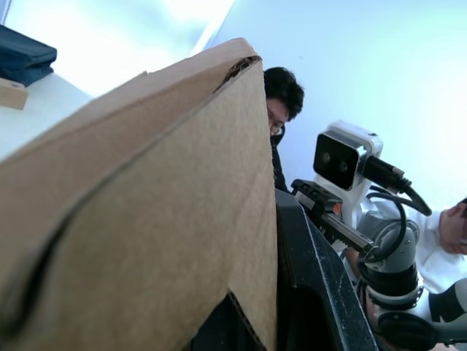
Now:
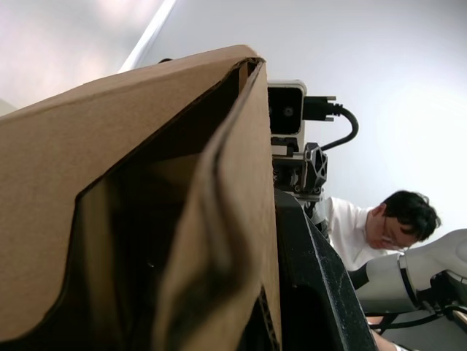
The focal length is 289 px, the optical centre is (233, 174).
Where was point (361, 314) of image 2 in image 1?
on the gripper
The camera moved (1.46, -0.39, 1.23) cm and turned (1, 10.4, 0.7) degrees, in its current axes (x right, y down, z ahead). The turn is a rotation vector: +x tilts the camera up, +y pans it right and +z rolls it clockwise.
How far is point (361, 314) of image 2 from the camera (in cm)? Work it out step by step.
In image 1: it moves with the camera, so can't triangulate
Depth by eye ≈ 5.8 cm
